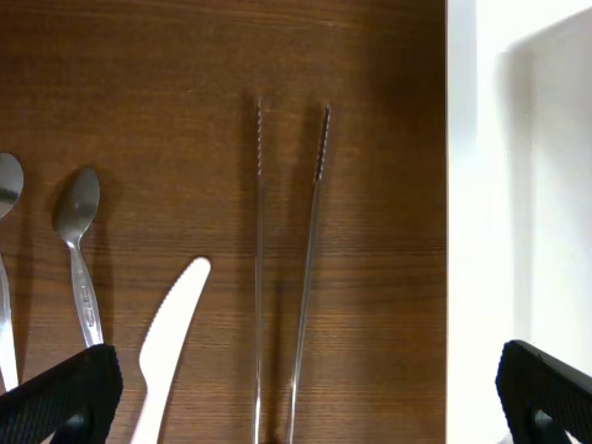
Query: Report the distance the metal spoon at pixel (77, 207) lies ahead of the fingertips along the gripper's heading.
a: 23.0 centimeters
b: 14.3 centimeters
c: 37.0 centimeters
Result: b
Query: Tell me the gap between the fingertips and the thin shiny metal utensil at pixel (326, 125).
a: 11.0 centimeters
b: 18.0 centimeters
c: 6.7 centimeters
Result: b
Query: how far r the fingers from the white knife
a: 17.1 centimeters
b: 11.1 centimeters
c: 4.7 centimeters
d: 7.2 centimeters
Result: a
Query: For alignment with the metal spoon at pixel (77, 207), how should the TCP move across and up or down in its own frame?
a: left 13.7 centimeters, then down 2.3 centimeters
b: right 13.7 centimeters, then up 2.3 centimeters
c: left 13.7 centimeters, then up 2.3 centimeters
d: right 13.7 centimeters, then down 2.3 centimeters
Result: a
